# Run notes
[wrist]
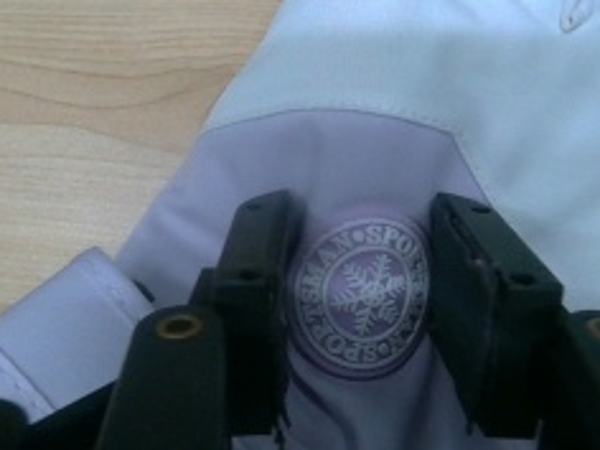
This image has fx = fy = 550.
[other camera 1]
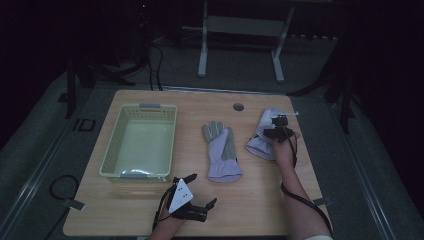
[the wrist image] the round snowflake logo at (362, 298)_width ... 2.3 cm
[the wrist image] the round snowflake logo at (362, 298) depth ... 9.9 cm
